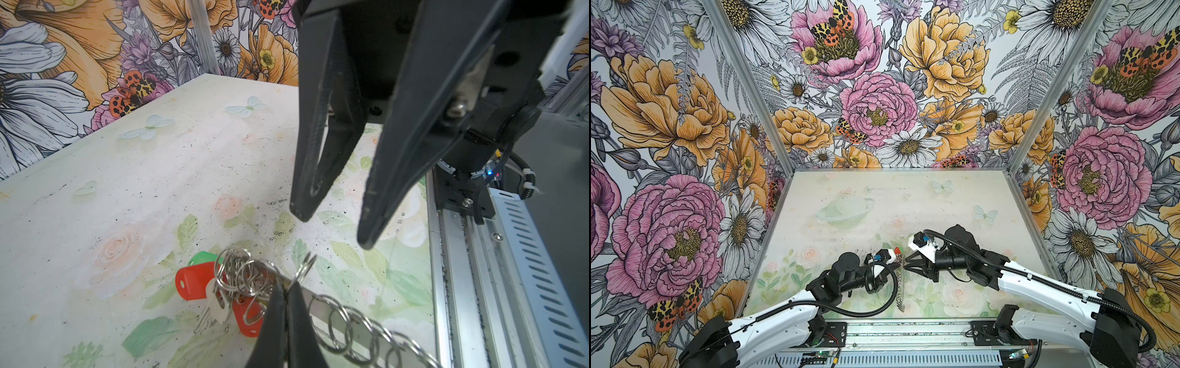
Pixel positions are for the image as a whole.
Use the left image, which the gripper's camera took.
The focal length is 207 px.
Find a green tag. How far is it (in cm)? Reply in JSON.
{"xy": [200, 256], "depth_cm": 26.6}
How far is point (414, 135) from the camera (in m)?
0.06
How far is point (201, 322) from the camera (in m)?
0.22
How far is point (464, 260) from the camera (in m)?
0.26
